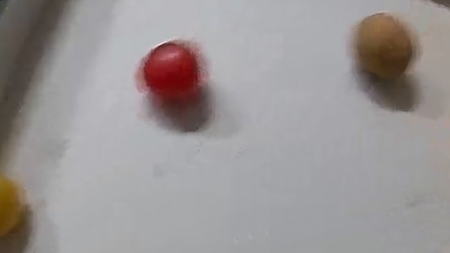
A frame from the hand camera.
in the image, relative to the red tomato near column 171, row 68, is the brown fruit near column 385, row 46 left or right?
=> right
Quick one: the red tomato near column 171, row 68 wider than 5 cm? True or false?
=> False.
